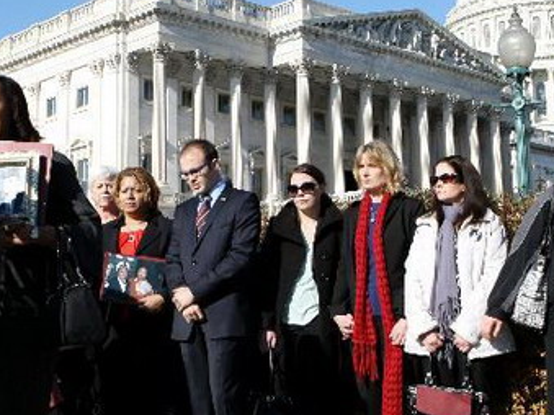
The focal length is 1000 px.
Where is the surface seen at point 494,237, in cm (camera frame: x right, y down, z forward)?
(133, 18, 612)

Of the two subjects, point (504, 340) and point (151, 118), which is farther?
point (151, 118)

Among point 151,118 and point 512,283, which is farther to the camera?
point 151,118

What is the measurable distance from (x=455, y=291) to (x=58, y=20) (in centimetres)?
5501

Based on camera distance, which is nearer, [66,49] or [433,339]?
[433,339]

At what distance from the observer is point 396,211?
657 centimetres

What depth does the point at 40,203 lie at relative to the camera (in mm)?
4250

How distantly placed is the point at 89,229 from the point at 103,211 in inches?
143

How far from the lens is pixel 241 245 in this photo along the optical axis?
648 centimetres

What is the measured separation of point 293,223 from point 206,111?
50.3 m

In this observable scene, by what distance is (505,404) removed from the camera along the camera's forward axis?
6.24 m

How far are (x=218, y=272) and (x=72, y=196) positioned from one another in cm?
179

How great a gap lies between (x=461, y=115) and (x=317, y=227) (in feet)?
216

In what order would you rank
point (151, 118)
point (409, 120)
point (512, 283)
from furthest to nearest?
point (409, 120) → point (151, 118) → point (512, 283)

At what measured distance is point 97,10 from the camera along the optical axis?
5541 centimetres

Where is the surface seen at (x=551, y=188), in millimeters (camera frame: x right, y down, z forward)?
(1599, -110, 5818)

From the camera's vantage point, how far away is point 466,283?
6.08 m

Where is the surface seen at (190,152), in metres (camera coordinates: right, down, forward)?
(-0.60, -0.38, 6.87)

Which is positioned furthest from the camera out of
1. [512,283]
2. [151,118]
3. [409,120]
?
[409,120]

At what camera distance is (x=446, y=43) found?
228ft

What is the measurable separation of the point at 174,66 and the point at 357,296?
50.3 meters

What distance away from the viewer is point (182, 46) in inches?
2128

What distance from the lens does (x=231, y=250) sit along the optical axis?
647cm
